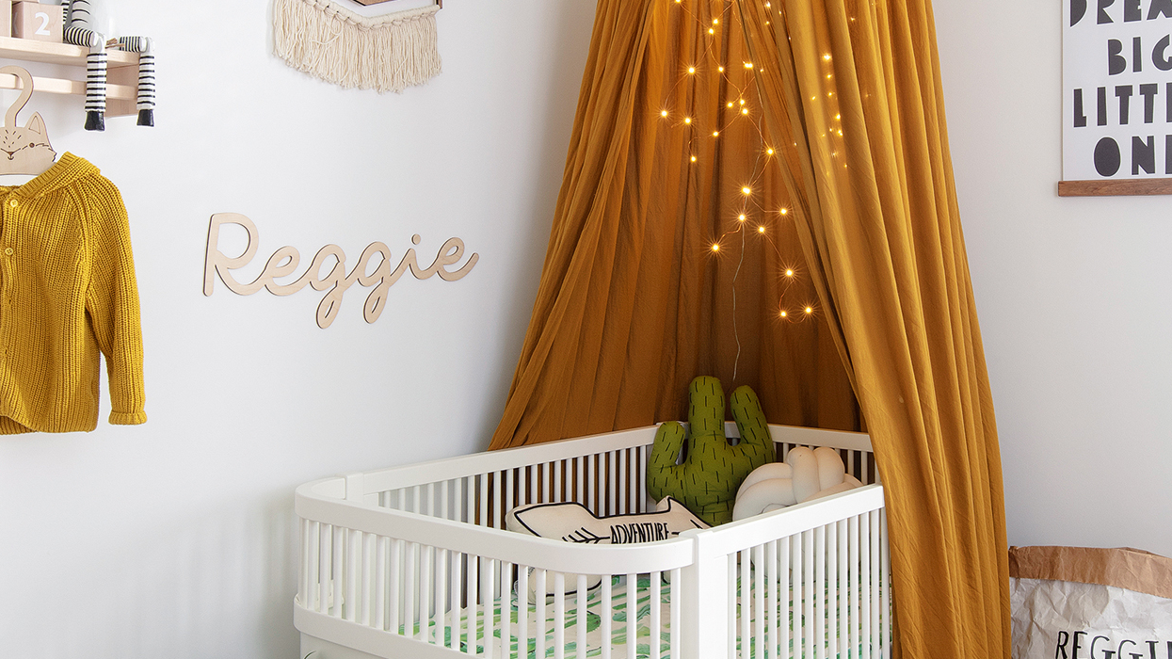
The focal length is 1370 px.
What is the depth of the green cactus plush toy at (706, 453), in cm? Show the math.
Edges: (750, 386), (669, 499)
Real size ~ 27.3 cm
Apparent size = sqrt((750 - 669)**2 + (499 - 386)**2) = 139 px
Depth = focal length * real size / apparent size = 1370 * 27.3 / 139 = 269.1 cm
